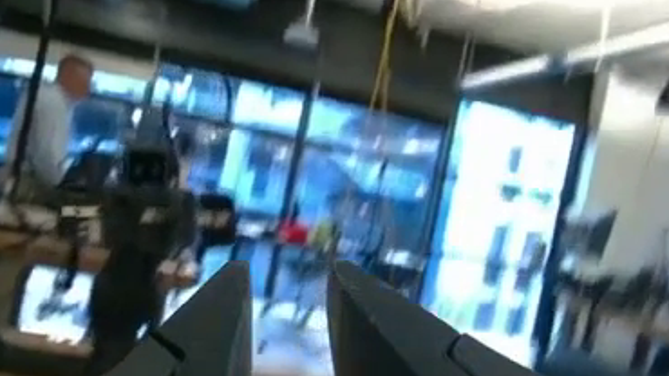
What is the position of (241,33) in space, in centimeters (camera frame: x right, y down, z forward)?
(-73.3, -120.9, 457.1)

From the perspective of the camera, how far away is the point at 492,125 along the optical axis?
5034 millimetres

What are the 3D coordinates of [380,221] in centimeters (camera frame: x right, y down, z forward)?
(35.1, 26.8, 485.1)

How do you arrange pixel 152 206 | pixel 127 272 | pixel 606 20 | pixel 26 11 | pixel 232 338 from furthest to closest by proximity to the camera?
pixel 606 20 > pixel 26 11 > pixel 127 272 > pixel 152 206 > pixel 232 338

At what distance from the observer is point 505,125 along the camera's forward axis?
505.6 centimetres

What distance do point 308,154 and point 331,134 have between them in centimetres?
25.1

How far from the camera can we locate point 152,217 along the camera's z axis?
574 millimetres

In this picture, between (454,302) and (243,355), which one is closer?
(243,355)

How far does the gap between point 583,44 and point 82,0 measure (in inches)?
150.85

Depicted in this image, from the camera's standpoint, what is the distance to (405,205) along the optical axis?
16.135ft

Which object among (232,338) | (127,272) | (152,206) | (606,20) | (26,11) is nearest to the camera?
(232,338)

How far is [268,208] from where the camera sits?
4.64m

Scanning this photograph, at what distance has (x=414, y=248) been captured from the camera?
4.92 meters

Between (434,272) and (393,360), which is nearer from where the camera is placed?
(393,360)

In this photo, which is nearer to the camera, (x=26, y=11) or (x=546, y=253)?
(x=26, y=11)

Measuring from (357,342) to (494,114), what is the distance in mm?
5143

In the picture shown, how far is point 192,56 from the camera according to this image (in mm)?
4477

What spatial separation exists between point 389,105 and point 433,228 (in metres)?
1.05

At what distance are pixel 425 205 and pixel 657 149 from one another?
64.70 inches

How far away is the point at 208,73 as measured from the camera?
4.52 meters

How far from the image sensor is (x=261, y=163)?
4.64 metres

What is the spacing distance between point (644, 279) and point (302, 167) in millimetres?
2473

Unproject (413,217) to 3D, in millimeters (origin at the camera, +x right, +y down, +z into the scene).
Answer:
(615, 241, 4927)
